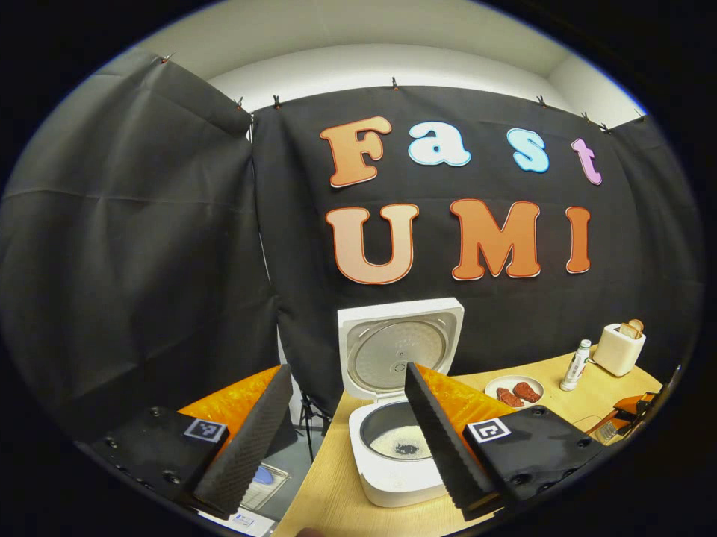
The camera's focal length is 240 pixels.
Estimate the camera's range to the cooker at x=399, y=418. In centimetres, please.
45.1 cm
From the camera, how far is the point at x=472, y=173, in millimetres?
764 mm
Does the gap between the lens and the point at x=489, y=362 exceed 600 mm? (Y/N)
Y
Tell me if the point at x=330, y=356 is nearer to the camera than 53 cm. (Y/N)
N
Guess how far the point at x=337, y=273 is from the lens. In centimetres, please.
92.6 cm
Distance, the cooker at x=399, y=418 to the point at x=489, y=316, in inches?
22.3 in
